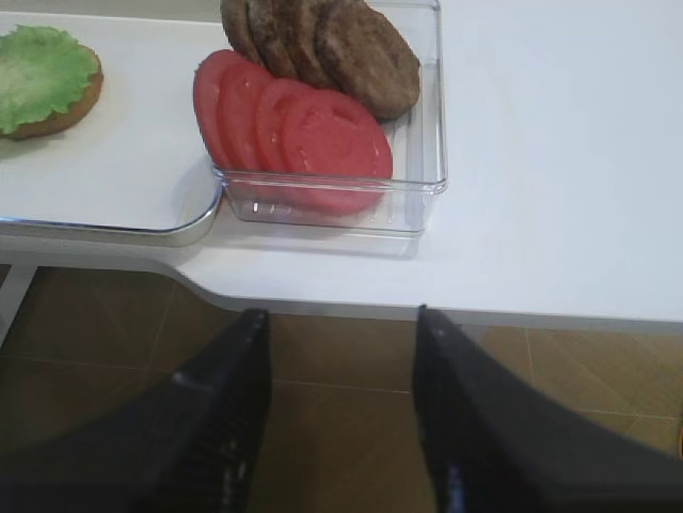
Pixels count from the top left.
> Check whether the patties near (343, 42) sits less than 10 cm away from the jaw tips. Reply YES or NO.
NO
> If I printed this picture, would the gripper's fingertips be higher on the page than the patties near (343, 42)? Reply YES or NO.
NO
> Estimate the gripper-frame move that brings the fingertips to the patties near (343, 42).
right 0.1 cm / up 6.2 cm / forward 27.0 cm
